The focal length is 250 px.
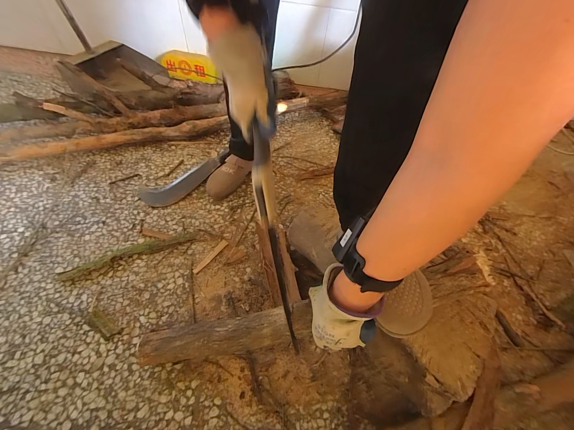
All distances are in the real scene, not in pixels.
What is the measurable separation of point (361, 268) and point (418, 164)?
128 mm

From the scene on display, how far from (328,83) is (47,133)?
3.385ft

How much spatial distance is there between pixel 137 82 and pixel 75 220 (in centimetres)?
72.0

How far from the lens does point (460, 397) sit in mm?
345

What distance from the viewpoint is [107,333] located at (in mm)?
498

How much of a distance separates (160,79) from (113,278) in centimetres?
88.3

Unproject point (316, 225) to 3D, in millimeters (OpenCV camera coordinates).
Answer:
(60, 23, 519)

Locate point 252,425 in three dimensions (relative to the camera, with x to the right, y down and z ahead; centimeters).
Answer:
(-6.0, 36.2, 43.4)

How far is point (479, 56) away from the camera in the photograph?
5.42 inches

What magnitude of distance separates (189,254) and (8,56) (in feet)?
4.209

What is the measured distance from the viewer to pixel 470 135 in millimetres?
155

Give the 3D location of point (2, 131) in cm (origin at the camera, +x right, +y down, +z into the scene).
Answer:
(-87.4, -25.8, 77.6)

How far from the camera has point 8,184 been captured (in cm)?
69.3

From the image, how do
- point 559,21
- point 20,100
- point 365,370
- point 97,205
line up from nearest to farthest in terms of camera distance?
point 559,21 → point 365,370 → point 97,205 → point 20,100

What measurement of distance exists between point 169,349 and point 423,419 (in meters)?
0.437

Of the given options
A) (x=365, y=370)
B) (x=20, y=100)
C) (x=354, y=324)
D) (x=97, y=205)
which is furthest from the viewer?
(x=20, y=100)

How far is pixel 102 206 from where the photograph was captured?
678mm

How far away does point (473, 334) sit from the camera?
389 mm

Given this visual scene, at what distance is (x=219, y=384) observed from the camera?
466mm

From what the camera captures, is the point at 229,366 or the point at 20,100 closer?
the point at 229,366

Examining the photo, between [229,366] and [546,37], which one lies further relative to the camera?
[229,366]

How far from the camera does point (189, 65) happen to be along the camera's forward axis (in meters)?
1.059
